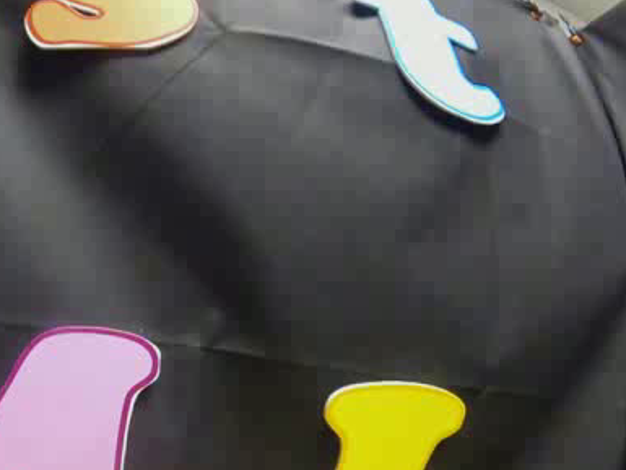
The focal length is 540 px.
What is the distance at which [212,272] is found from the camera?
501mm

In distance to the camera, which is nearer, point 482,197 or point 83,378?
point 83,378

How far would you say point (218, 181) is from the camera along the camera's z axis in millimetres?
524

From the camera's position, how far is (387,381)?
534 millimetres

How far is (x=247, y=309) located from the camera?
0.50 metres

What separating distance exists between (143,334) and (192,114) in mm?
266

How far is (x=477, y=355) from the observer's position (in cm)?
57.7

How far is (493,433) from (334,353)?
0.791 feet

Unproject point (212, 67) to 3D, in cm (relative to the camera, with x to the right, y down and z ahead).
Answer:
(-9.1, -21.6, 55.9)

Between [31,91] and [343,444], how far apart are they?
53.4 cm

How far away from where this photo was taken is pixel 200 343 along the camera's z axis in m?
0.48

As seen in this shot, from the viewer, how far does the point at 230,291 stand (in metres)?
0.50

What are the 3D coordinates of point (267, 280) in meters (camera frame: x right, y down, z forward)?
(-0.046, 0.052, 0.516)

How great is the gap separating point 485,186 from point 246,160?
0.30m

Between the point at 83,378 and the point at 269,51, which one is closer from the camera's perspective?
the point at 83,378

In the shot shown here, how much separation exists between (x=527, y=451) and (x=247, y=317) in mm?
407

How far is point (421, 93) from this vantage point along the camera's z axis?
2.091 ft

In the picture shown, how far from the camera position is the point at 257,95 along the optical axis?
1.853ft

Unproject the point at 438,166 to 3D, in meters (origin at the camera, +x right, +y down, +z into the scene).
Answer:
(0.154, -0.098, 0.614)

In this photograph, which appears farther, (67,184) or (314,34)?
(314,34)

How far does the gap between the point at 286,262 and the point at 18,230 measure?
26.6cm
